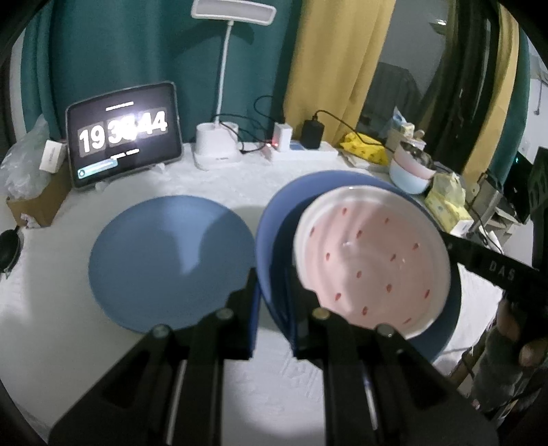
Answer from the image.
Q1. Is the lighter blue plate at column 164, row 268 out past 270 mm from the camera? Format: JSON
A1. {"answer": false}

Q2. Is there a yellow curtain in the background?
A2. Yes, a yellow curtain hangs in the background.

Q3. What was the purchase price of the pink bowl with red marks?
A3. The photo does not show its price

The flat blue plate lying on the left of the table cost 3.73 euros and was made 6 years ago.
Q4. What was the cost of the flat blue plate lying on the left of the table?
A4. 3.73 euros

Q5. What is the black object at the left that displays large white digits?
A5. A digital clock

